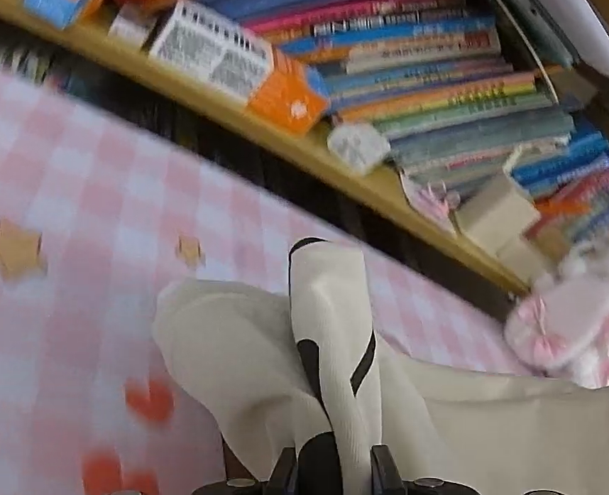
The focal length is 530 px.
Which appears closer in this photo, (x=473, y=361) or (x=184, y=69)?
(x=184, y=69)

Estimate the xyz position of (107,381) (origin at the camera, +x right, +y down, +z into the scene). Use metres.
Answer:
(-0.088, 0.056, 0.218)

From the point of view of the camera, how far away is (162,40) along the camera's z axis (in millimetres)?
357

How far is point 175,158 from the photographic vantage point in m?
0.37

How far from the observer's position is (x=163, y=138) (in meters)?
0.41

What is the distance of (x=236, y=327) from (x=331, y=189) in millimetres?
318

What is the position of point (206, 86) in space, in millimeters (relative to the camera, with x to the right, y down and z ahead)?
(-74, -123, 386)

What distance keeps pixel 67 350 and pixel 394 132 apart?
1.209 feet

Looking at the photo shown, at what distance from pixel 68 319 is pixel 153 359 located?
0.149ft

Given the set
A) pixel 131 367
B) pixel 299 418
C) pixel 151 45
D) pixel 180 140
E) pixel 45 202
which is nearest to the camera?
pixel 299 418

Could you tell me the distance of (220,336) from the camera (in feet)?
0.52

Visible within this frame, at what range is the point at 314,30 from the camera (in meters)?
0.42

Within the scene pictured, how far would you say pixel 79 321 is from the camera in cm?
23.1

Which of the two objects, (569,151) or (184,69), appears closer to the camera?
(184,69)

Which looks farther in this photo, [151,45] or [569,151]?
[569,151]

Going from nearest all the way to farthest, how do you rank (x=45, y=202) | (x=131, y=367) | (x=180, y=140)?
(x=131, y=367)
(x=45, y=202)
(x=180, y=140)

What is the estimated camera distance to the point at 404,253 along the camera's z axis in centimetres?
51.1

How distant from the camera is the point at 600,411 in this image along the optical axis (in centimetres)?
21.4

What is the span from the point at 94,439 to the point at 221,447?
2.46 inches

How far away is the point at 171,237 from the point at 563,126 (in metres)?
0.41

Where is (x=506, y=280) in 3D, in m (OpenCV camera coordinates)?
(0.214, 0.031, 0.536)

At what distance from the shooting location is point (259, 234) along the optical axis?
369 mm

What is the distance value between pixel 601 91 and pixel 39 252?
613 millimetres
